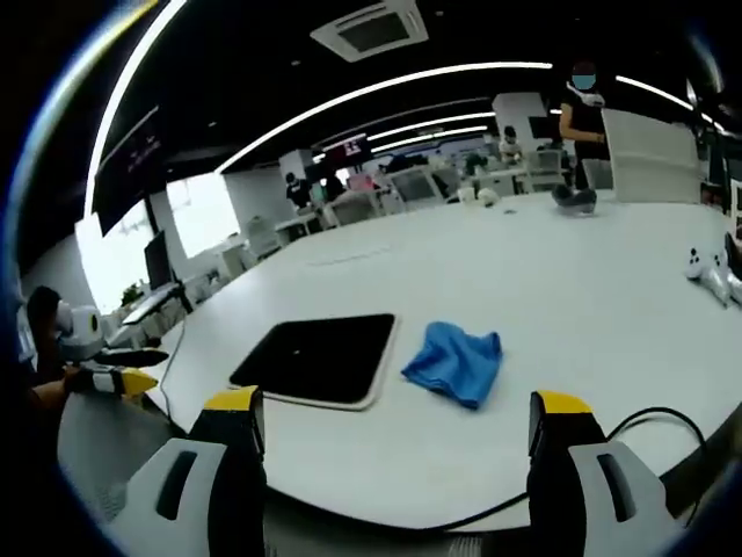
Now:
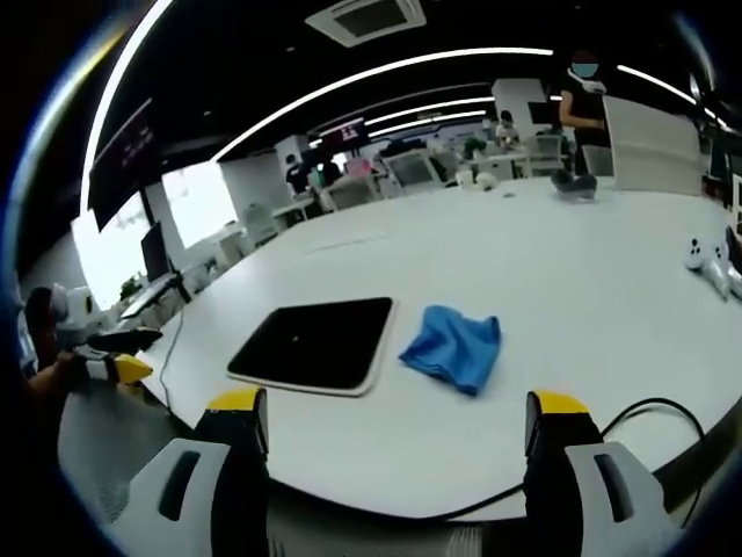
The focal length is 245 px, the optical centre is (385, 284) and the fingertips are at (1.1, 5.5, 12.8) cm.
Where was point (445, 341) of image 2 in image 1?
[446, 357]
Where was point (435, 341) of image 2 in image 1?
[437, 357]
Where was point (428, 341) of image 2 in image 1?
[430, 357]
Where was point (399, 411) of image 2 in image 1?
[401, 425]
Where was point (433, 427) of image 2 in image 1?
[434, 440]
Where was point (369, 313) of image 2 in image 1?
[371, 329]
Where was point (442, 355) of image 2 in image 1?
[444, 370]
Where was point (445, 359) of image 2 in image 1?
[447, 374]
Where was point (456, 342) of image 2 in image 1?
[457, 358]
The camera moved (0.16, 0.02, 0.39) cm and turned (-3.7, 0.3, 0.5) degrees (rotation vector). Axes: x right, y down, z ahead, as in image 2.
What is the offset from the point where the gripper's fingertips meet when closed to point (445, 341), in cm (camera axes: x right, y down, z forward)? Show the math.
Same point in image 1: (446, 357)
Lens distortion: small
Corrected for the turn = (446, 357) rotated by (3.7, -0.3, -0.5) degrees = (444, 339)
Disparity in y = 339 - 341 = -2 px, too small to triangulate
Estimated depth ≈ 21.5 cm
Right of the camera ≈ 5.4 cm
Down from the camera ≈ 5.2 cm
From the fingertips = (right, down, depth) - fingertips = (5.4, 5.2, 21.5) - (1.1, 5.5, 12.8) = (4.3, -0.3, 8.7) cm
Between the fingers? no
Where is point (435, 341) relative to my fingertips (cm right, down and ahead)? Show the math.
Same point in image 1: (437, 357)
Lens distortion: small
Corrected for the turn = (437, 357) rotated by (3.7, -0.3, -0.5) degrees = (435, 340)
Disparity in y = 340 - 341 = -1 px, too small to triangulate
Estimated depth ≈ 22.3 cm
Right of the camera ≈ 4.7 cm
Down from the camera ≈ 5.4 cm
From the fingertips = (right, down, depth) - fingertips = (4.7, 5.4, 22.3) - (1.1, 5.5, 12.8) = (3.6, -0.1, 9.5) cm
Between the fingers? no
